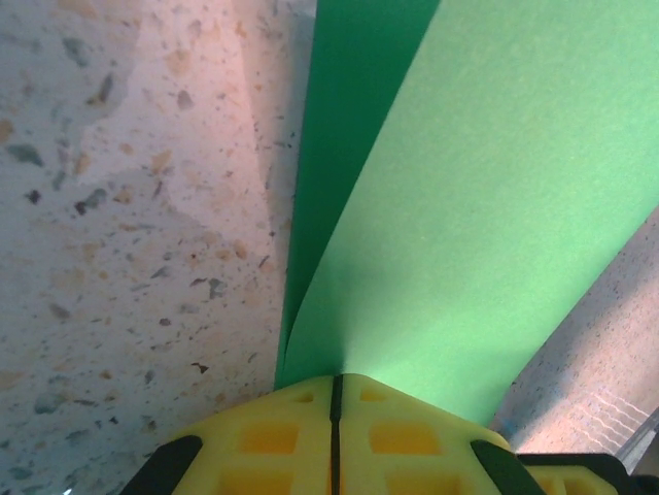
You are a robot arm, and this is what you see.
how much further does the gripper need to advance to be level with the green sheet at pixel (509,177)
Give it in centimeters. 3.4
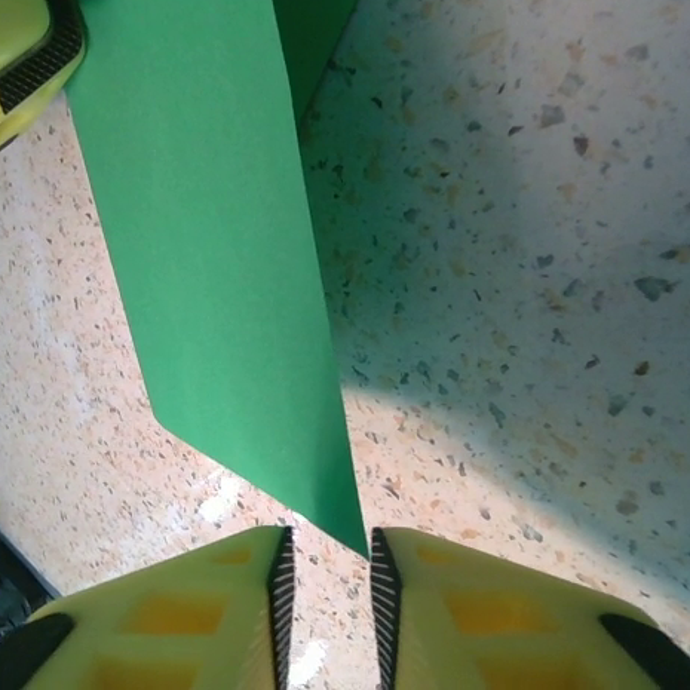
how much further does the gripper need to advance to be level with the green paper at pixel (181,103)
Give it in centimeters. 3.8
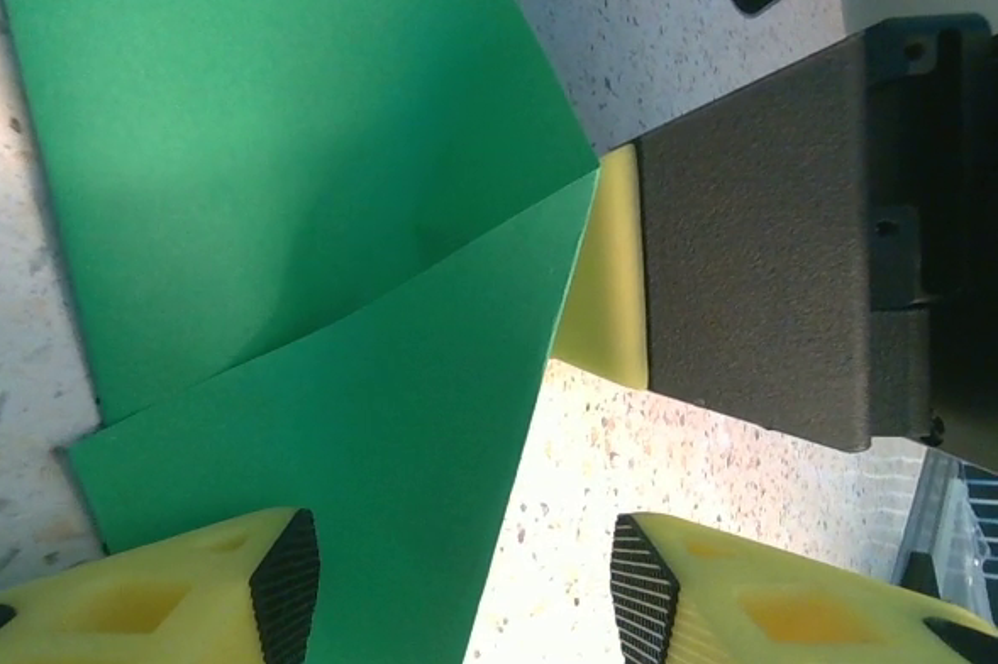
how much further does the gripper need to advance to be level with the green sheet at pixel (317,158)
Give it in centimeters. 4.0
